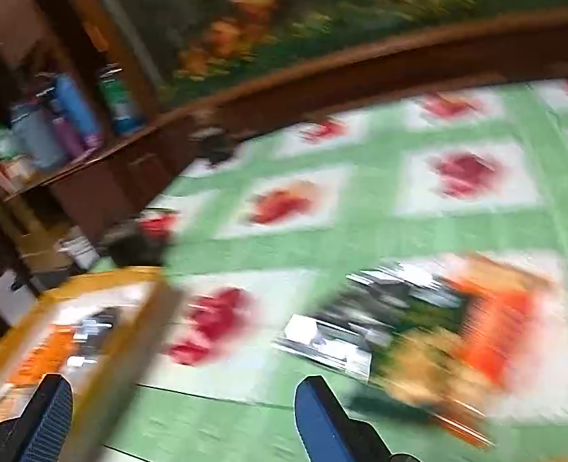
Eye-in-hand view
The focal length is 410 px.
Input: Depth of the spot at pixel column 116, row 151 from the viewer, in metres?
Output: It's 1.478 m away.
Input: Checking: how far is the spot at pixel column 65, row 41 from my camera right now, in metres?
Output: The depth is 1.395 m.
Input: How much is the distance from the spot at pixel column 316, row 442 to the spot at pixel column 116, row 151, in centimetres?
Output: About 157.1 cm.
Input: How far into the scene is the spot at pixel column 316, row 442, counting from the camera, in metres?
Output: It's 0.098 m away.
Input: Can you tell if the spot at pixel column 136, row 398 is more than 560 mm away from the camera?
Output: nope
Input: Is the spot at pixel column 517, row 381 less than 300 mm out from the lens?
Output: yep
